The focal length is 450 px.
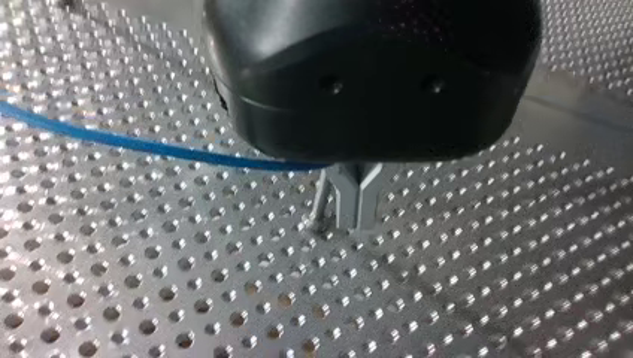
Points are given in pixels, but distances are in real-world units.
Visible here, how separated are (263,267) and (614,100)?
395 millimetres

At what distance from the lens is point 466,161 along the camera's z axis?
1.156ft

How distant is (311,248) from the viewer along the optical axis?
0.278 metres

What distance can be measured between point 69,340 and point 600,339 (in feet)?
0.952

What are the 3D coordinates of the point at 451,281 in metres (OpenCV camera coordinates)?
(0.079, 0.053, 0.275)

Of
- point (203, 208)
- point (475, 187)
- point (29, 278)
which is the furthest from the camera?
point (475, 187)

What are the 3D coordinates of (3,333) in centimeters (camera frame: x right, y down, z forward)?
(-15.3, 6.8, 21.8)

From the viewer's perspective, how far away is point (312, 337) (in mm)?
239

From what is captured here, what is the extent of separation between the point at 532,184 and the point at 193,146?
0.253 meters

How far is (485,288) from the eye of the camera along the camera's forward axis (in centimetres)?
27.8

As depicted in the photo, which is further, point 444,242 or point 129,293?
point 444,242

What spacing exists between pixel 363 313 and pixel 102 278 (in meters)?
0.142

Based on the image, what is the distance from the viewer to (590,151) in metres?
0.388

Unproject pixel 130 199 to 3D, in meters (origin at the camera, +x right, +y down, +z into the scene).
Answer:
(-0.118, 0.004, 0.282)

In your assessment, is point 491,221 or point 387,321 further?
point 491,221

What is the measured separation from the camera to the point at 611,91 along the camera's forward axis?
457 millimetres

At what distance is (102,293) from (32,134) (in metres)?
0.133

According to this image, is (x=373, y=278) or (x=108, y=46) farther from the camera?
(x=108, y=46)

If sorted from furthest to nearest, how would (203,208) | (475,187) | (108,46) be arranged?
(108,46), (475,187), (203,208)

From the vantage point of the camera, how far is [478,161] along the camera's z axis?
35.4cm

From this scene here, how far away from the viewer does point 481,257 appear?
0.957ft

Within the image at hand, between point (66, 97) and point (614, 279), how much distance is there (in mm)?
397

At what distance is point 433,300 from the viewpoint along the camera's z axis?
26.6 cm
